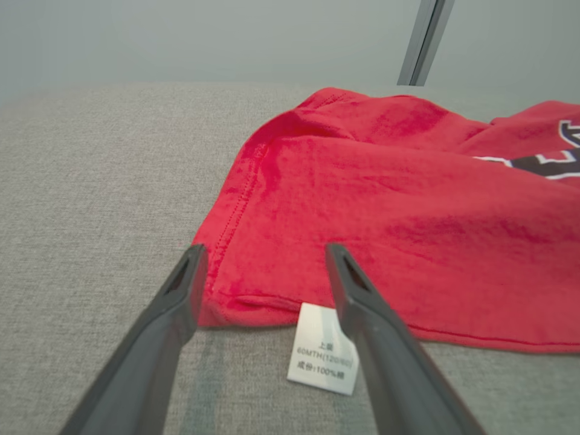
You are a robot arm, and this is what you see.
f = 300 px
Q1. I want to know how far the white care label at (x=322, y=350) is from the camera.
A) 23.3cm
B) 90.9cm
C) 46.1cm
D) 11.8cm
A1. D) 11.8cm

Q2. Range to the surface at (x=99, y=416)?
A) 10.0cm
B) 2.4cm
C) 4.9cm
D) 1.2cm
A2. C) 4.9cm

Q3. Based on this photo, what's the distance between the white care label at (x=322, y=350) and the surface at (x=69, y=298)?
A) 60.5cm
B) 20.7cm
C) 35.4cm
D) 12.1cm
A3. D) 12.1cm

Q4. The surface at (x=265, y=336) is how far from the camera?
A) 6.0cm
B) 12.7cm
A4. B) 12.7cm

